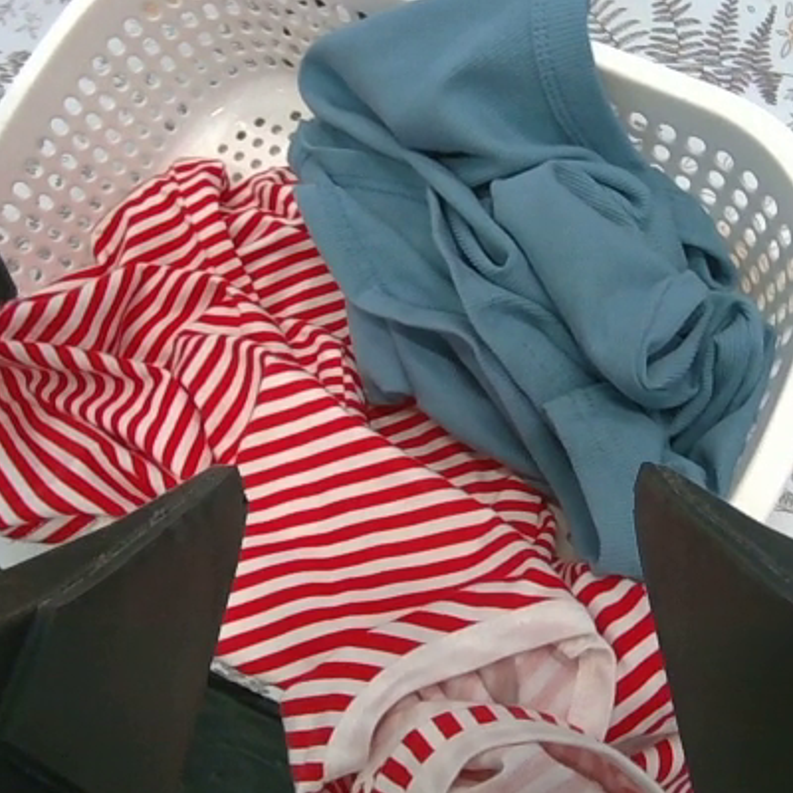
### Are my fingertips within 200 mm of the blue-teal garment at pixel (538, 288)?
(A) No
(B) Yes
(B)

### Are my fingertips within 660 mm of the basket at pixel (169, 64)?
(A) No
(B) Yes
(B)

